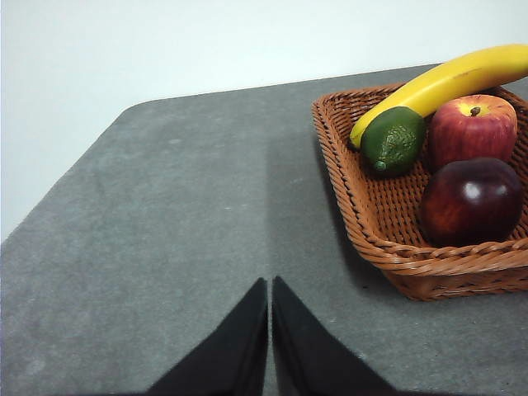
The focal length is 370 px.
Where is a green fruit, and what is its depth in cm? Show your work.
Position in the image: (393, 139)
Edge pixels: (373, 173), (412, 109)
Apparent span = √((412 - 373)² + (173 - 109)²) = 75 px
True span ≈ 7.4 cm
Depth = focal length · true span / apparent span = 370 · 7.4 / 75 = 36.5 cm
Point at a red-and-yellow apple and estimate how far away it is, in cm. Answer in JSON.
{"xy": [473, 125], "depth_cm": 30.2}
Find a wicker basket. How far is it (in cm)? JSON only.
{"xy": [378, 208], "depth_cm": 32.8}
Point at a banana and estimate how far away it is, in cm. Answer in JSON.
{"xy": [483, 69], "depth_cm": 36.7}
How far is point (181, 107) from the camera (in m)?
0.675
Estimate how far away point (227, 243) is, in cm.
33.0
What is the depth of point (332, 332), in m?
0.241
